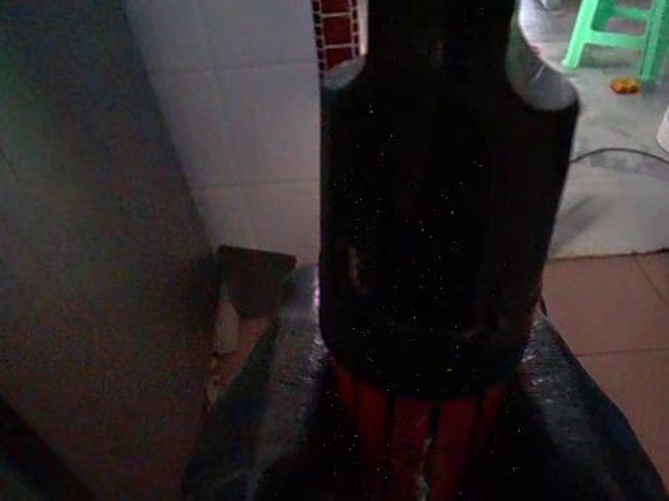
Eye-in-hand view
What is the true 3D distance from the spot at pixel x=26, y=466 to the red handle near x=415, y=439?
62 cm.
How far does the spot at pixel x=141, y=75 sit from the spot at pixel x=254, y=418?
93 cm.
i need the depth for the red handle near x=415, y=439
6 cm.
